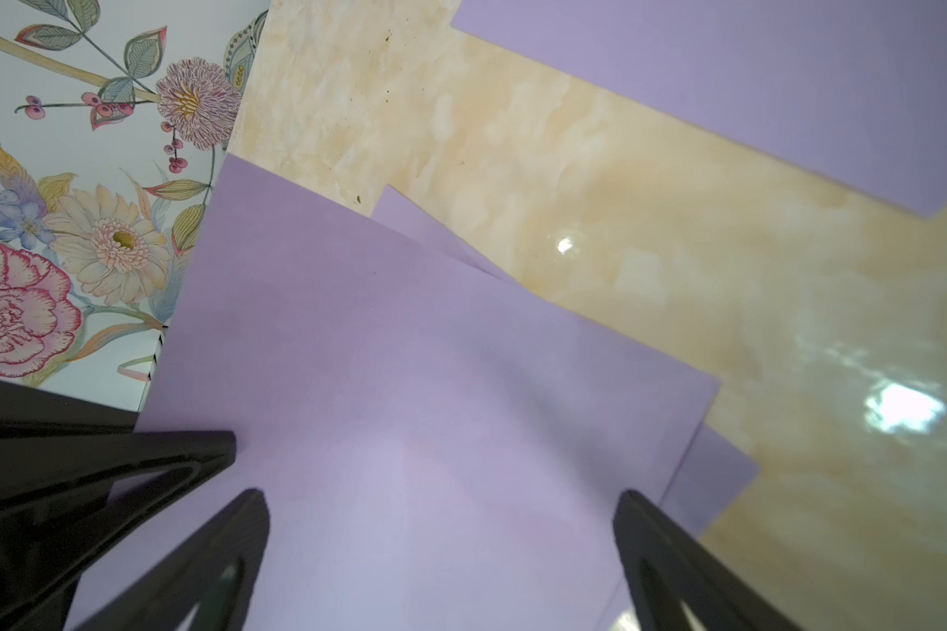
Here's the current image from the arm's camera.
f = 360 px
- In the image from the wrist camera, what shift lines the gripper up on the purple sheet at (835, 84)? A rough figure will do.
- right 10 centimeters; up 10 centimeters
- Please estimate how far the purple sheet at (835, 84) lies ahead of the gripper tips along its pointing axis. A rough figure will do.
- 5 centimeters
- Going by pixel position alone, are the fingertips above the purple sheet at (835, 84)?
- no
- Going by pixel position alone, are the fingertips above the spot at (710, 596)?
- yes
